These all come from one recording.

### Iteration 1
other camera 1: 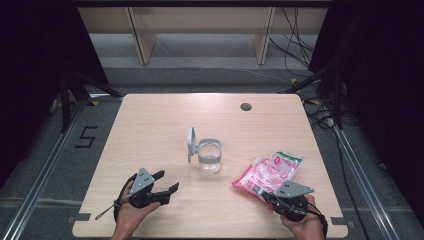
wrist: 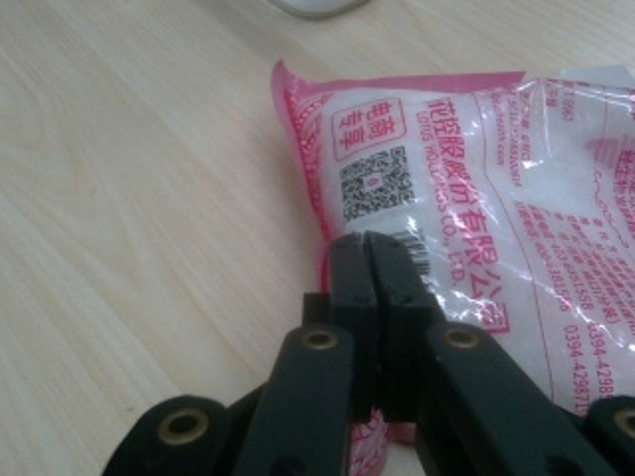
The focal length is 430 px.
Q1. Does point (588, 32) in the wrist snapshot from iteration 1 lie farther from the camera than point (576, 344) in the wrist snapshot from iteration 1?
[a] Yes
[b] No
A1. [a] Yes

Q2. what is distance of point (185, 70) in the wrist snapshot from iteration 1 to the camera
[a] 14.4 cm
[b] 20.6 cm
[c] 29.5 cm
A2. [b] 20.6 cm


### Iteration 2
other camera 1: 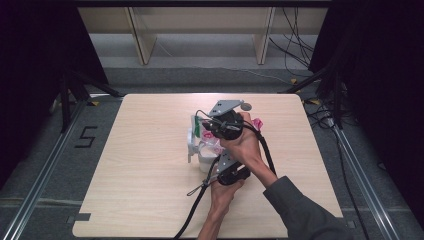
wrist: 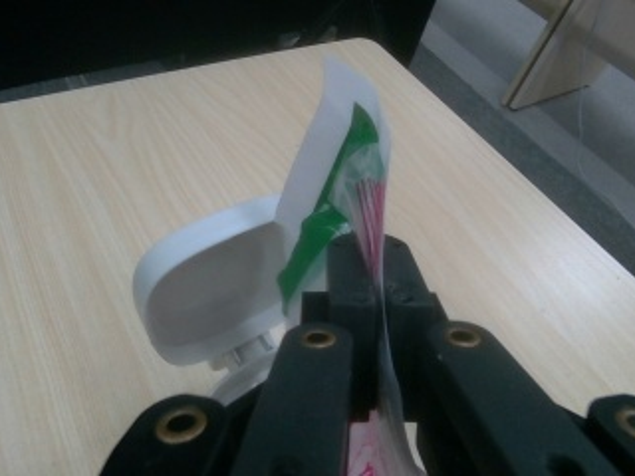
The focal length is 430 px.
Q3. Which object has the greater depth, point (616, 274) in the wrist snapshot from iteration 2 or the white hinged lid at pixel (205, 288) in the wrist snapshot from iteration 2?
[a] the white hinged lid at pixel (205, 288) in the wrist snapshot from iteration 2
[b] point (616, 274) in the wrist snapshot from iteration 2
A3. [b] point (616, 274) in the wrist snapshot from iteration 2

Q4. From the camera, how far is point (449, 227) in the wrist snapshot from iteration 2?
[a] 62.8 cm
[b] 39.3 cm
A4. [b] 39.3 cm

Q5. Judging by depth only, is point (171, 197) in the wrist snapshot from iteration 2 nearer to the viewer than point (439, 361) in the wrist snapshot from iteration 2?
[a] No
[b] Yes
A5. [a] No

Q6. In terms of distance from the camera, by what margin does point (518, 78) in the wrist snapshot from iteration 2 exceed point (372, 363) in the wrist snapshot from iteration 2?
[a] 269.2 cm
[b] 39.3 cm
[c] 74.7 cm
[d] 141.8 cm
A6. [d] 141.8 cm

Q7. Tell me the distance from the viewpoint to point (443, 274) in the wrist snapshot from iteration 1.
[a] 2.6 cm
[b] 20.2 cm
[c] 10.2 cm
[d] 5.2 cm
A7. [c] 10.2 cm

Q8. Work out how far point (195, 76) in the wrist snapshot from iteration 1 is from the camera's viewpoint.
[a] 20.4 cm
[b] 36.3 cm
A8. [a] 20.4 cm

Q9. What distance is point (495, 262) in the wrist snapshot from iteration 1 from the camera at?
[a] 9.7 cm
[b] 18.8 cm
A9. [a] 9.7 cm

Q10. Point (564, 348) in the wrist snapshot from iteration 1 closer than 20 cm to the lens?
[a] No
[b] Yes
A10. [b] Yes

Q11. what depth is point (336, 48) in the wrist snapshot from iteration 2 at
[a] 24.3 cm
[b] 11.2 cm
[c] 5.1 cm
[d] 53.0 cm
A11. [d] 53.0 cm

